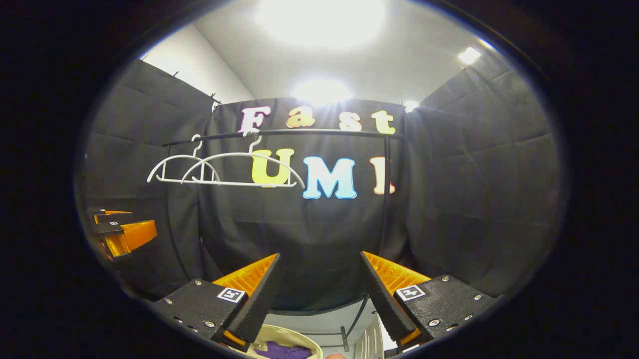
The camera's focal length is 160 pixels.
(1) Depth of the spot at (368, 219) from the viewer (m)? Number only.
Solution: 0.904
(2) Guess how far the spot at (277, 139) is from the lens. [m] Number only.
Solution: 1.068
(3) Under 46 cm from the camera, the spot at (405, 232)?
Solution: no
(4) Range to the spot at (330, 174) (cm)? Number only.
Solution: 97.6
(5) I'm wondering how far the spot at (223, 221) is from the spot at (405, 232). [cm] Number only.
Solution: 118.8
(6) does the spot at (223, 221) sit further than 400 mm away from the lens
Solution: yes
